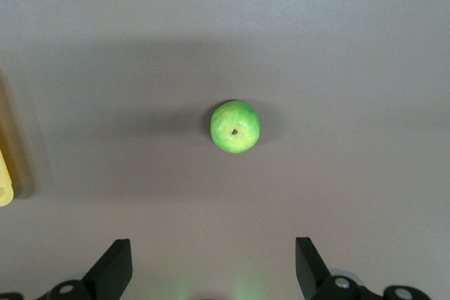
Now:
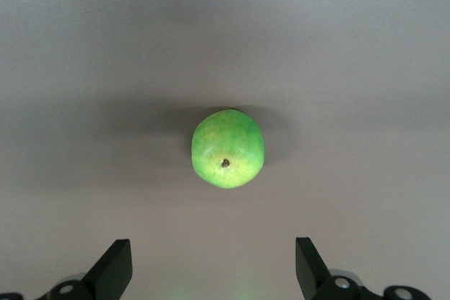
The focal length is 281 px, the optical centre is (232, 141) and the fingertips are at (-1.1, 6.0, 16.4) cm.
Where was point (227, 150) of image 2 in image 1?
[236, 122]
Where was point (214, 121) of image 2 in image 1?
[226, 105]
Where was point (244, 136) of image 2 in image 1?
[247, 114]
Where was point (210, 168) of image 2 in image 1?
[224, 135]
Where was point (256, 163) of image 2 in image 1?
[254, 132]
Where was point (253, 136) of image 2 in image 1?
[253, 115]
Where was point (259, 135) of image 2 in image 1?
[257, 116]
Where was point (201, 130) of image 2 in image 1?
[218, 111]
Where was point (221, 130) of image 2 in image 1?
[232, 110]
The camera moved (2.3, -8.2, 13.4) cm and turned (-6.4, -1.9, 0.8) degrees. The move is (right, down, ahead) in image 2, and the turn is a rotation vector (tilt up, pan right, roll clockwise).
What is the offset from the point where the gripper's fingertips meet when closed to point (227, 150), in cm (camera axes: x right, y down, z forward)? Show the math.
In image 1: (236, 122)
Lens distortion: small
Without the rotation = (236, 122) rotated by (6.4, 1.9, -0.8) degrees = (245, 90)
Shift in y = 90 - 150 = -60 px
Pixels from centre = 90 - 141 = -51 px
Depth = (focal length * move down - pixels from centre * move ahead) / shift = (281 * (-8.2) - (-51) * 13.4) / (-60) = (-2304.2 - (-683.4)) / (-60) = -1620.8 / (-60) = 27.0 cm
Right of the camera = (x - centre x) * depth / focal length = (227 - 232) * 27.0 / 281 = -0.5 cm
Down from the camera = (y - centre y) * depth / focal length = (150 - 141) * 27.0 / 281 = 0.9 cm
From the fingertips = (right, down, depth) - fingertips = (-0.5, 0.9, 27.0) - (-1.1, 6.0, 16.4) = (0.6, -5.1, 10.6) cm
Between the fingers? no
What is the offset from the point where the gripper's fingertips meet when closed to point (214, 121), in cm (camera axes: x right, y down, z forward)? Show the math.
In image 1: (226, 105)
Lens distortion: small
Without the rotation = (226, 105) rotated by (6.4, 1.9, -0.8) degrees = (235, 73)
Shift in y = 73 - 121 = -48 px
Pixels from centre = 73 - 141 = -68 px
Depth = (focal length * move down - pixels from centre * move ahead) / shift = (281 * (-8.2) - (-68) * 13.4) / (-48) = (-2304.2 - (-911.2)) / (-48) = -1393 / (-48) = 29.0 cm
Right of the camera = (x - centre x) * depth / focal length = (214 - 232) * 29.0 / 281 = -1.9 cm
Down from the camera = (y - centre y) * depth / focal length = (121 - 141) * 29.0 / 281 = -2.1 cm
From the fingertips = (right, down, depth) - fingertips = (-1.9, -2.1, 29.0) - (-1.1, 6.0, 16.4) = (-0.8, -8.1, 12.6) cm
Between the fingers? no
